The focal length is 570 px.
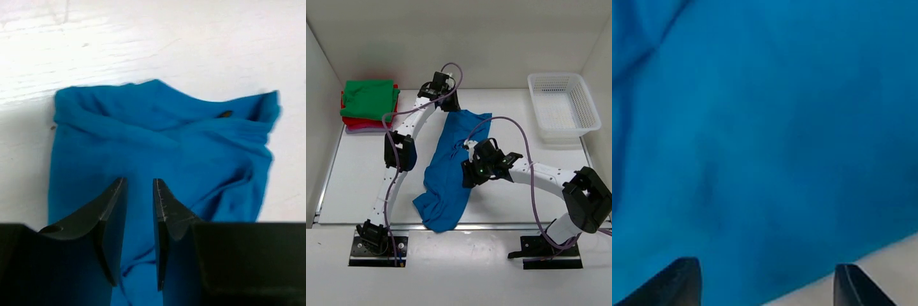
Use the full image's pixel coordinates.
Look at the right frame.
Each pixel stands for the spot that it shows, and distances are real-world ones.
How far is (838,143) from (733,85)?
0.128 ft

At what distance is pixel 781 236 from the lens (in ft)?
0.634

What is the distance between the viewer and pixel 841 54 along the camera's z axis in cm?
17.5

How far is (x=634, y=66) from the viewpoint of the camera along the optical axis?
0.204m

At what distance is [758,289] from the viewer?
20.6cm

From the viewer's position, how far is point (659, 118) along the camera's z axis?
0.197 metres

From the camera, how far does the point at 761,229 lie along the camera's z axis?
0.193 meters

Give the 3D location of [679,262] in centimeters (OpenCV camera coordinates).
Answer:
(-2.2, 2.8, 14.4)

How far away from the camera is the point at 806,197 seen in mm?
183

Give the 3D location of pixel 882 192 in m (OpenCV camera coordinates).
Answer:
(0.037, 0.013, 0.176)

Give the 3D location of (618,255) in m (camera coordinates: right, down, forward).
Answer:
(-0.056, 0.040, 0.219)

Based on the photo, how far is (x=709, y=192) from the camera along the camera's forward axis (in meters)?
0.195

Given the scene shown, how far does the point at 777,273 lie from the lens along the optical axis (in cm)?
20.1

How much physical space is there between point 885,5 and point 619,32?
0.292 feet
